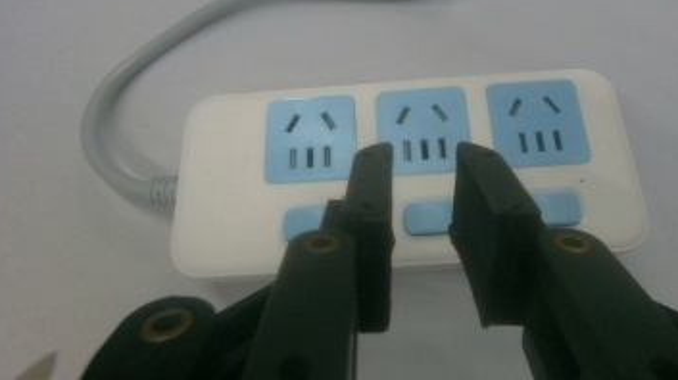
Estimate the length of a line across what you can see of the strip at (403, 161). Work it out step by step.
True size ≈ 6.8 cm
Opposite edges: (398, 83), (411, 265)
Size in the image = √((411 - 398)² + (265 - 83)²) = 182 px
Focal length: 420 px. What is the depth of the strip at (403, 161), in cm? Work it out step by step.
Depth = focal length · true size / size in the image = 420 · 6.8 / 182 = 15.7 cm
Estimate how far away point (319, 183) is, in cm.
15.0
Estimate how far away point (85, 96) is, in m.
0.203
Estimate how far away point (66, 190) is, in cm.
18.7
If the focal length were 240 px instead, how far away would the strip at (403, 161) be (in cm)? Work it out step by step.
Depth = focal length · true size / size in the image = 240 · 6.8 / 182 = 9.0 cm
